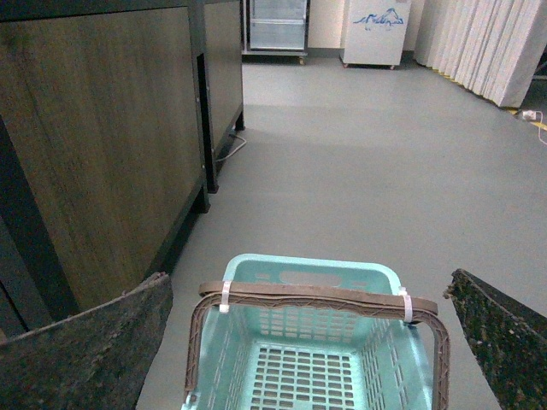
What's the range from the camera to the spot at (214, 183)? 1.165 m
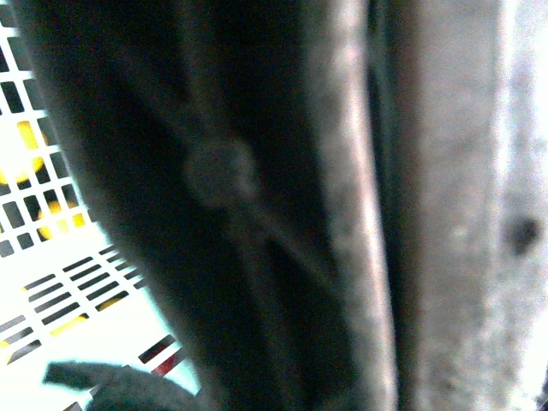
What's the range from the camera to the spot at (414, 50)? 0.059 m
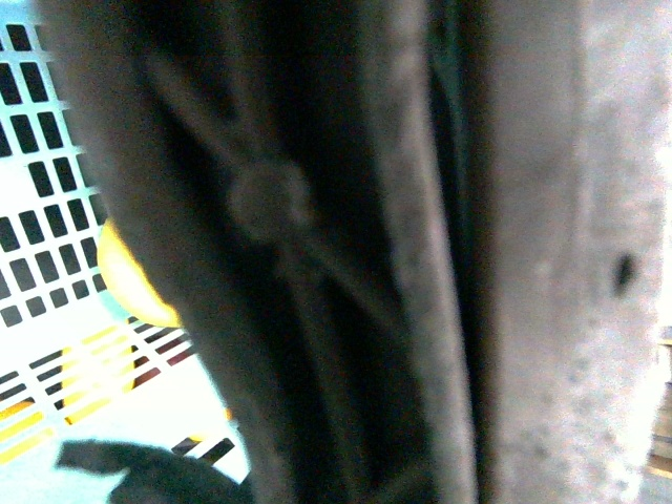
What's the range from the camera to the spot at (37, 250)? 0.242 m
